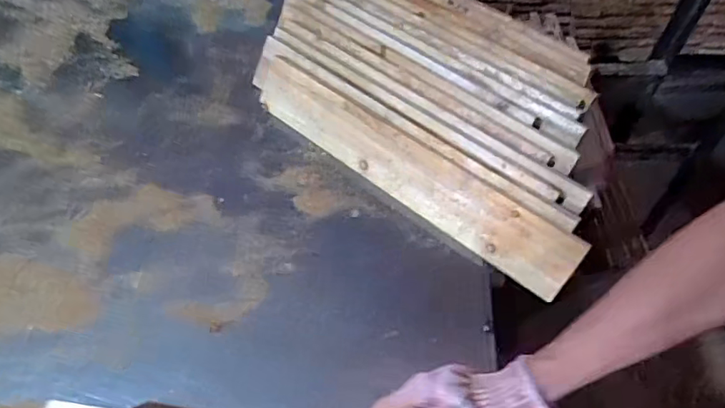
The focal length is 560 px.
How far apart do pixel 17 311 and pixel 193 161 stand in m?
0.277

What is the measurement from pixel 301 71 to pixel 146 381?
0.450 meters

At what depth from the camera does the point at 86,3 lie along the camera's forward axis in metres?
0.989

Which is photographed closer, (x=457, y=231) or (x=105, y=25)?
(x=457, y=231)

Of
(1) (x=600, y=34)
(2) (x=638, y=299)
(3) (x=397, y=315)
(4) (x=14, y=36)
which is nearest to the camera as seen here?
(2) (x=638, y=299)

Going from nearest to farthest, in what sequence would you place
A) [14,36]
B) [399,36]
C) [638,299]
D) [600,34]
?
[638,299] < [399,36] < [14,36] < [600,34]

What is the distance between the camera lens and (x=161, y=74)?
87.6 centimetres

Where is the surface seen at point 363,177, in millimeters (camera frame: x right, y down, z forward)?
(1, -35, 743)

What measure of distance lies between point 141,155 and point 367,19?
15.22 inches

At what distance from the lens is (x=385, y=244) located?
698 millimetres

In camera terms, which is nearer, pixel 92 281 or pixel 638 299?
pixel 638 299

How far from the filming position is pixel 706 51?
1.528m

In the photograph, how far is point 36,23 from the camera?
3.199ft

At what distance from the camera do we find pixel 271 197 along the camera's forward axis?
736 millimetres

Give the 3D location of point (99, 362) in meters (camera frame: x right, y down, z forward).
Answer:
(-0.289, 0.174, 0.611)

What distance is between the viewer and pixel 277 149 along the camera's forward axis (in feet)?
2.584

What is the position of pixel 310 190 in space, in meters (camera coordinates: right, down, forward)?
(-0.069, -0.019, 0.746)

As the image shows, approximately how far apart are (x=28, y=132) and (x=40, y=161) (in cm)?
7.0

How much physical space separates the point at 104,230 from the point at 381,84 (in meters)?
0.409

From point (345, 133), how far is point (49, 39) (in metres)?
0.583

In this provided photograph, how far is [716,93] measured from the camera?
5.307 feet

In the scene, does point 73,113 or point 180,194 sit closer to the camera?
point 180,194

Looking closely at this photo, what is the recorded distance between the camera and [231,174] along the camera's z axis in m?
0.760
